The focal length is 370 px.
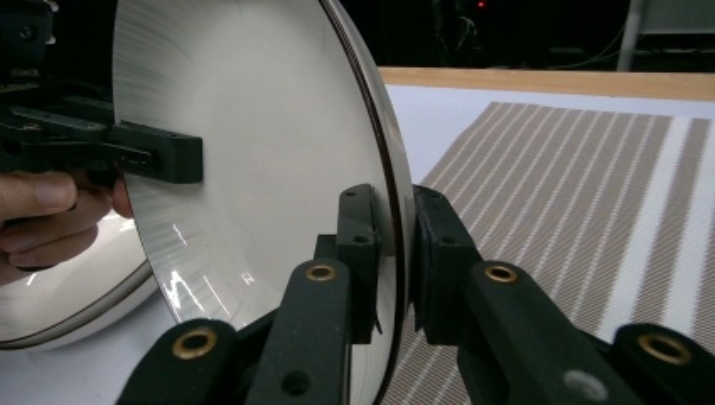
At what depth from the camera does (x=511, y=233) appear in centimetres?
24.5

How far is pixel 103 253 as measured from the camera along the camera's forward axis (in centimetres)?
34.8

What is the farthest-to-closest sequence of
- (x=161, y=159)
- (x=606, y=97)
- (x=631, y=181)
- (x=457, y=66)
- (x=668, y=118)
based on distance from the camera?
(x=457, y=66) → (x=606, y=97) → (x=668, y=118) → (x=631, y=181) → (x=161, y=159)

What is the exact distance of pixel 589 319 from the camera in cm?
18.8

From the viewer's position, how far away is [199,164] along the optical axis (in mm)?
180

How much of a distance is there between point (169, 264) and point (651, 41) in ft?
5.732

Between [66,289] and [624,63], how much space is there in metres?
1.731

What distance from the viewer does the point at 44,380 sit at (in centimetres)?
25.7

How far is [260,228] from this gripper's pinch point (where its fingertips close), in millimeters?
80

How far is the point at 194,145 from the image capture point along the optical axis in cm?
17.5

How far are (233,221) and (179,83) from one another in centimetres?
6.9

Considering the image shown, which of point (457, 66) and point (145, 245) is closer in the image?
point (145, 245)

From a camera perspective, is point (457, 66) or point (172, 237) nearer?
point (172, 237)

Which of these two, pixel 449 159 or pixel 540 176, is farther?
pixel 449 159

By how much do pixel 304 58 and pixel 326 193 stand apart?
4.6 cm

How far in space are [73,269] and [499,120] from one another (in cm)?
42.6

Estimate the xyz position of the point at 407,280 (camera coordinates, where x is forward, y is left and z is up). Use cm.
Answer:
(8.3, -1.1, -1.8)

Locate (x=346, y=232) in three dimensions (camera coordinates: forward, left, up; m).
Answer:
(0.080, 0.002, -0.006)

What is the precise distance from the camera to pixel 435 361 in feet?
0.637

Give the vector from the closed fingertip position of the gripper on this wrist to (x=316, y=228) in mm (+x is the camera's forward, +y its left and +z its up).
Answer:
(31, 25, -4)

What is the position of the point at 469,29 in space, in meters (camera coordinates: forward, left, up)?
(1.762, -0.544, 0.834)

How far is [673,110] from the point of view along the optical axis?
0.296 meters

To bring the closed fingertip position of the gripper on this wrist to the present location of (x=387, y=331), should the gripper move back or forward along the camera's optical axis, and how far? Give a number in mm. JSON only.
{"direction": "back", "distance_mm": 22}

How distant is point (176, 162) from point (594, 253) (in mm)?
236

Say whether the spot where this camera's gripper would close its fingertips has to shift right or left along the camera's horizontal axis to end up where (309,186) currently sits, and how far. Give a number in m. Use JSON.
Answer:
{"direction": "left", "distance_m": 0.027}

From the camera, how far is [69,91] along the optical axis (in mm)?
206

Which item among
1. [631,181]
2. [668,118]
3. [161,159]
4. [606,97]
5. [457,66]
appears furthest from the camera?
[457,66]
